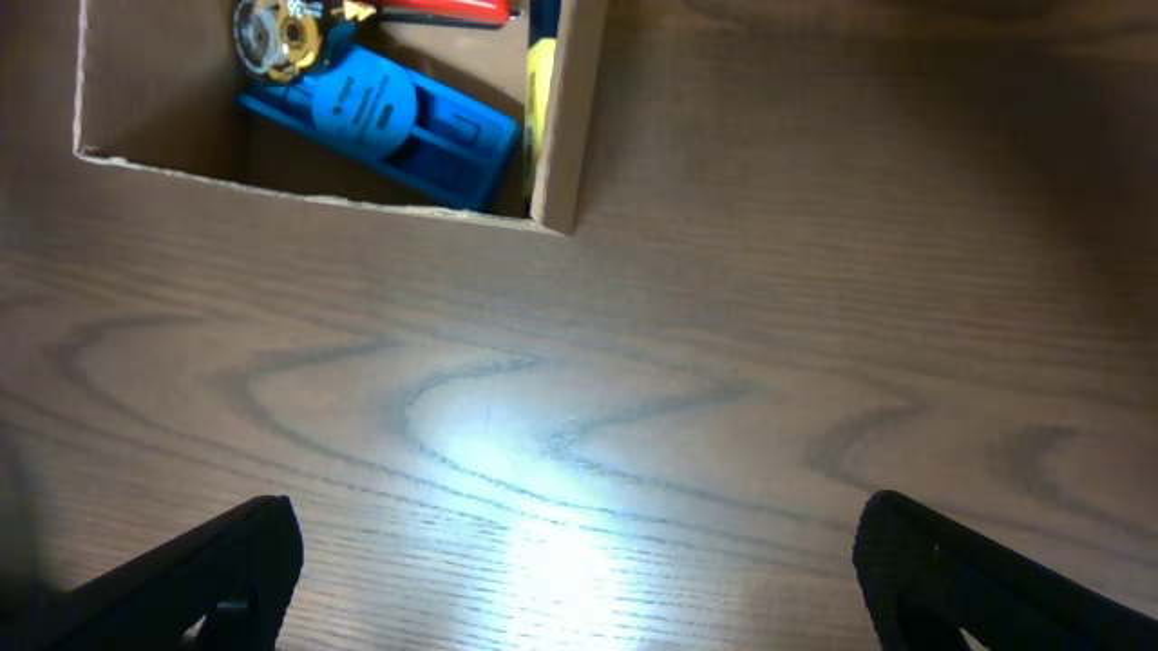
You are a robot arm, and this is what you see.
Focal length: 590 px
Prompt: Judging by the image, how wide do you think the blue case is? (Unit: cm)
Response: 4.9

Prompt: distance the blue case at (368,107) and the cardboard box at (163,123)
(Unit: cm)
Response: 9.0

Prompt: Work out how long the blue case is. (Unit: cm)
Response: 10.8

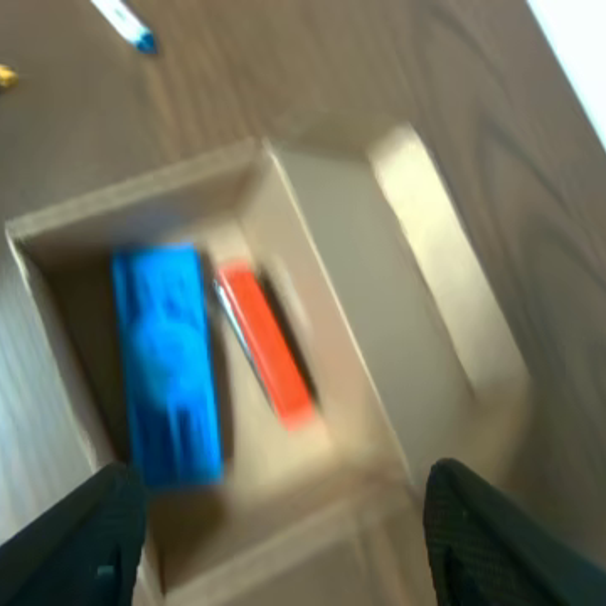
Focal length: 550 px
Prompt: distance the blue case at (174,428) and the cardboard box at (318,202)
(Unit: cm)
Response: 15.8

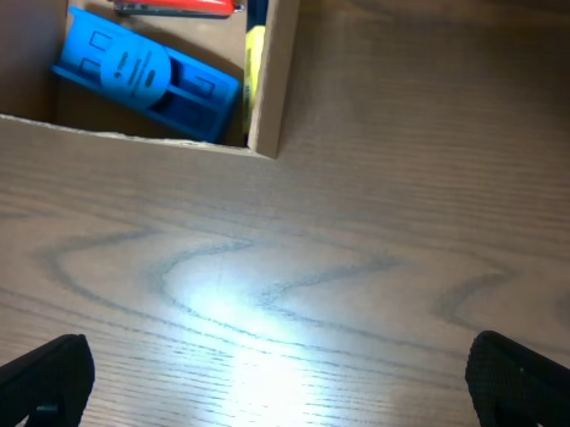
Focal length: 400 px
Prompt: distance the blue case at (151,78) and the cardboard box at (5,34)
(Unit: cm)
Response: 9.6

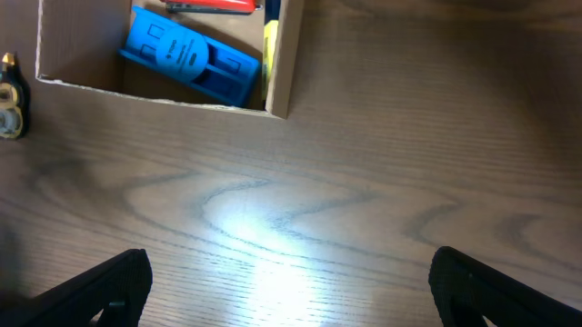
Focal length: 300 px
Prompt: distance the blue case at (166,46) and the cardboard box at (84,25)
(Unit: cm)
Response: 6.9

